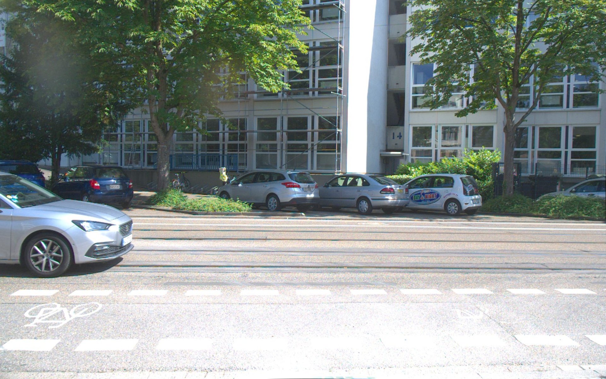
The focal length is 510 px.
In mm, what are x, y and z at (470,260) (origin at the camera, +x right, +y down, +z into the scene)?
(2839, 1228, 8897)

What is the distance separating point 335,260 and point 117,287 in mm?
3531

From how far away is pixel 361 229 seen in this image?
42.8ft

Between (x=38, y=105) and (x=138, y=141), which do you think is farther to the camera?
(x=138, y=141)

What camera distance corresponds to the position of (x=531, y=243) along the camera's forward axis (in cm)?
1104

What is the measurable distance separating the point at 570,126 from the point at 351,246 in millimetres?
24989

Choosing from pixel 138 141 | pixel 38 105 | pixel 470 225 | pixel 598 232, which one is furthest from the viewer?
pixel 138 141

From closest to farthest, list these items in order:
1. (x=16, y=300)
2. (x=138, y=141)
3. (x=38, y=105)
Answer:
(x=16, y=300)
(x=38, y=105)
(x=138, y=141)

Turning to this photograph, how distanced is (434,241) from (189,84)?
11.6m

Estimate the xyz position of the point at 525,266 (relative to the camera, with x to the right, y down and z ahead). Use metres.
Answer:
(3.62, 1.26, 8.47)

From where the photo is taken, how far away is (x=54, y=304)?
5937 millimetres

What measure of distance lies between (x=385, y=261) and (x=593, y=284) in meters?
3.08

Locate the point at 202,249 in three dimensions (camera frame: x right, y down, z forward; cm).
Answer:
(-196, 112, 947)

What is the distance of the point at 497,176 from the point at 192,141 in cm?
1712

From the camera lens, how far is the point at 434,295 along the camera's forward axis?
6.52 meters

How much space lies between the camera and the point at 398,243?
35.4 ft

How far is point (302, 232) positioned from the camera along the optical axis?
12246 millimetres

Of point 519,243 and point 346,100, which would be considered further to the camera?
point 346,100

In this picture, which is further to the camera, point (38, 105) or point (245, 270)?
point (38, 105)

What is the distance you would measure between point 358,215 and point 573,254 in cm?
872

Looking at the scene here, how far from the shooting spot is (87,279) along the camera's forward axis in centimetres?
717

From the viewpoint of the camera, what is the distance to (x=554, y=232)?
1327cm

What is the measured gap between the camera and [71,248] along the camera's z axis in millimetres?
7740
